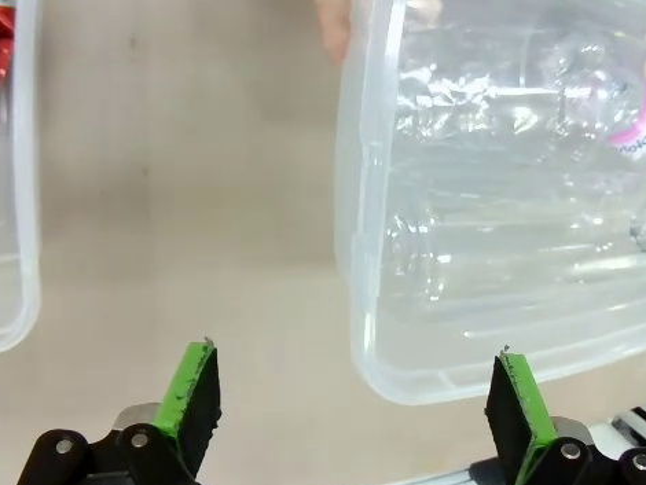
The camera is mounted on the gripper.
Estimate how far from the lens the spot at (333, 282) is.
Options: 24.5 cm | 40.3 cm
40.3 cm
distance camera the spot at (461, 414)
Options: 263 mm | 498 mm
498 mm
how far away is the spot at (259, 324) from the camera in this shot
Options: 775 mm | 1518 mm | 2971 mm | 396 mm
396 mm
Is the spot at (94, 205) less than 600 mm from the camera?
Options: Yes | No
Yes
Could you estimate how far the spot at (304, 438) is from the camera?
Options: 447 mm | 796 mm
447 mm
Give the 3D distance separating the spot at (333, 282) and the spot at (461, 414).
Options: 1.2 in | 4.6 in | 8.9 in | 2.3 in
8.9 in
